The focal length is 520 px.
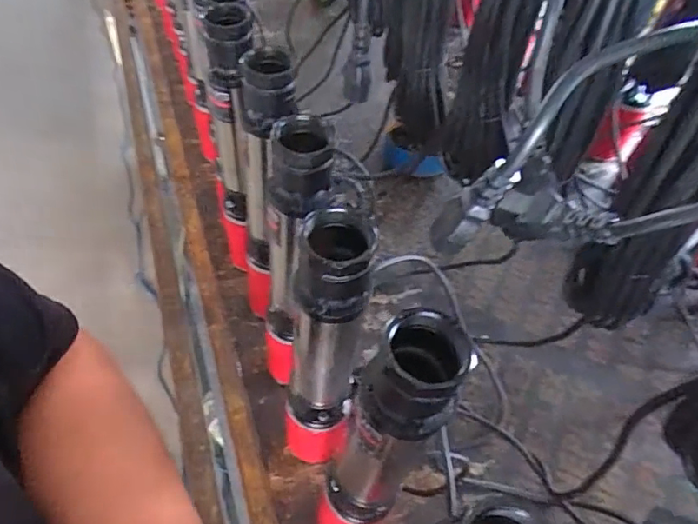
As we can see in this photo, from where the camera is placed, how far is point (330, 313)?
405 mm

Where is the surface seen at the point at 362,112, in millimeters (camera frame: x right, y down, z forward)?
(24, -306, 1055)

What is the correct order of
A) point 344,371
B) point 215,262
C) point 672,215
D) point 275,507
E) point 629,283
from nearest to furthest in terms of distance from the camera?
point 672,215, point 629,283, point 344,371, point 275,507, point 215,262

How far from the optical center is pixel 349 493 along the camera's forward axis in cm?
51.0

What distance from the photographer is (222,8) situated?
1.852 ft

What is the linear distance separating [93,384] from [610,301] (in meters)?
0.379

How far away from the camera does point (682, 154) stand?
11.70 inches

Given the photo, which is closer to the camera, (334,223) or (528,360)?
(334,223)

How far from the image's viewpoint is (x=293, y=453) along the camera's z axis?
2.313ft

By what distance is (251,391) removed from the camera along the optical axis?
2.466 ft

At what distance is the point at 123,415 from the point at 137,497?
5.4 centimetres

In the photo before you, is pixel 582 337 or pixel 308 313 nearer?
pixel 308 313

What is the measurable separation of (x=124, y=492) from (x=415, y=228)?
2.426 feet

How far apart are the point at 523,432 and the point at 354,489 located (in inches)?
13.53

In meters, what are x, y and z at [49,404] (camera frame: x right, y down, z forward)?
(-0.190, 0.090, 0.312)

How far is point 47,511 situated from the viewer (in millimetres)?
286

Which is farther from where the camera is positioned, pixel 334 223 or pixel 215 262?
pixel 215 262

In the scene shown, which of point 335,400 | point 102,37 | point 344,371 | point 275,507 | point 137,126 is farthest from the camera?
point 102,37

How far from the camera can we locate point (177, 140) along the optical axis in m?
1.065

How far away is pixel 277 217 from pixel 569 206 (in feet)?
0.921

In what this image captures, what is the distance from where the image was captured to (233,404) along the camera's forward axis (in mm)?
741

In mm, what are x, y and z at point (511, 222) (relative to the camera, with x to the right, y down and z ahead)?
(85, -22, 289)

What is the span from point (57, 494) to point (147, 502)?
5.2 cm
